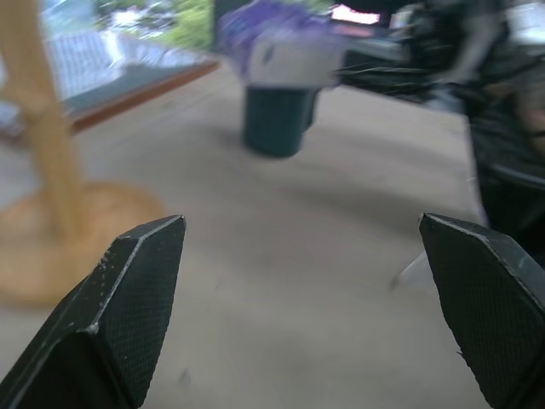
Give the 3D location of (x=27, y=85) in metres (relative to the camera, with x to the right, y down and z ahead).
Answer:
(-0.120, -0.059, 0.162)

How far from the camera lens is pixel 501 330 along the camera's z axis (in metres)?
0.064

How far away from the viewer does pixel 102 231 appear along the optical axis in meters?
0.229

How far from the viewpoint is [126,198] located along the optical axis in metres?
0.267

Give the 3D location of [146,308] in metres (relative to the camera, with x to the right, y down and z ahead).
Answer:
(-0.027, 0.022, 0.071)

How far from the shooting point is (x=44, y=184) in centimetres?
20.0

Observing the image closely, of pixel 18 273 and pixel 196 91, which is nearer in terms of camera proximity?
pixel 18 273

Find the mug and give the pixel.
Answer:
(277, 123)

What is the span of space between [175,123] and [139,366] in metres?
0.375

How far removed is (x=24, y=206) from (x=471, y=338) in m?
0.273

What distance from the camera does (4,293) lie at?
188 millimetres

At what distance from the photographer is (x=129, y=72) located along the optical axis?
486 mm

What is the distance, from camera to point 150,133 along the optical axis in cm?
38.0

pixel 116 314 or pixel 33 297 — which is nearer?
pixel 116 314

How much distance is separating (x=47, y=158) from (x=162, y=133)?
0.203 m

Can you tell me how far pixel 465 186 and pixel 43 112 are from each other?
385 mm

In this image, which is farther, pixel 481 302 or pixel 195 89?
pixel 195 89

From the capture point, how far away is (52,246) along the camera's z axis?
0.211m
